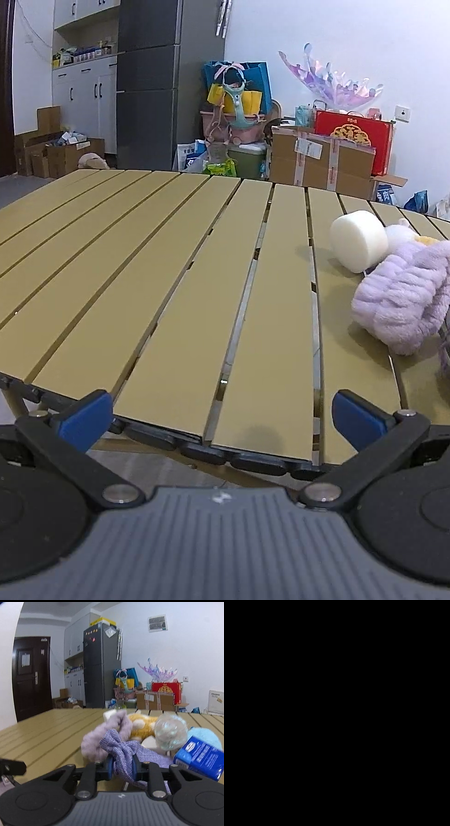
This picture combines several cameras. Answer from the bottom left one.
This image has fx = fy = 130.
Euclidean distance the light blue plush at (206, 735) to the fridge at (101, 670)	2134 millimeters
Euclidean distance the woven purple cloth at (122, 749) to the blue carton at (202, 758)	114 millimeters
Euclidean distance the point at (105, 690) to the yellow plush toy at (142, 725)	2033 millimeters
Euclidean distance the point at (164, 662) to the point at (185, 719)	1850 millimeters
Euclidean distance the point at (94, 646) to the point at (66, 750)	2311 millimeters
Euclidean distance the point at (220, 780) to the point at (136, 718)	192 millimeters
